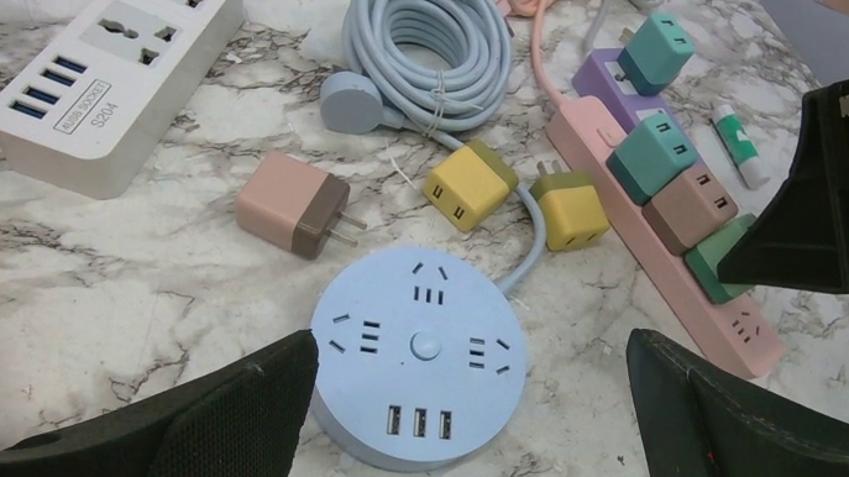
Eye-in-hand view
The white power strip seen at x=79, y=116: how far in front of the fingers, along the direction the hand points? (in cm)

12.7

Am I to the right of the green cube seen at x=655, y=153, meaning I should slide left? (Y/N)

N

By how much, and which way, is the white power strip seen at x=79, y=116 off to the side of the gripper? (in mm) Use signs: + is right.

-179

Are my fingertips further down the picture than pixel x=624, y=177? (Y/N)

Y

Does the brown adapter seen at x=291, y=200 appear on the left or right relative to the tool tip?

left

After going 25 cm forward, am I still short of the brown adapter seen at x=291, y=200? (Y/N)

N

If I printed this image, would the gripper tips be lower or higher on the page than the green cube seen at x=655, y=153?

lower

